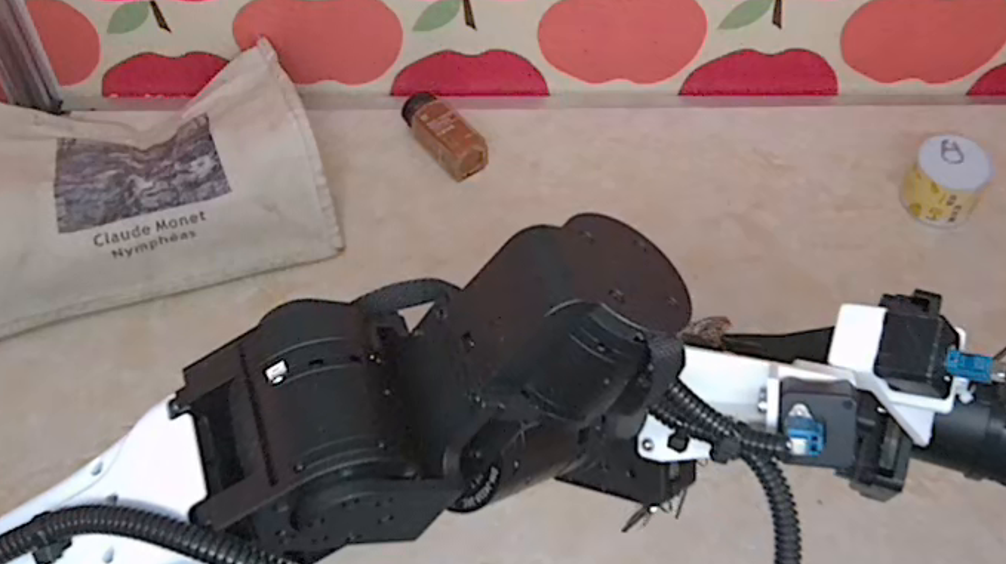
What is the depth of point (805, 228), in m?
1.13
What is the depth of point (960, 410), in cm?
52.4
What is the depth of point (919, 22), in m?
1.20
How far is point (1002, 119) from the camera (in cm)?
123.0
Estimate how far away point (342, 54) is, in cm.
123.2
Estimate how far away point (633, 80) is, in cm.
127.6
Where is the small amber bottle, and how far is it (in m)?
(443, 131), 1.160 m
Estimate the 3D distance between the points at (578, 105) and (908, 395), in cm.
81.9
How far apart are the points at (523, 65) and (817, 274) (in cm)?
40.8
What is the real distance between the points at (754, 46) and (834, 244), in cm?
25.5
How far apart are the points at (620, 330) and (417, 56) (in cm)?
90.7
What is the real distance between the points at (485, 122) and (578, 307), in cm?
87.1
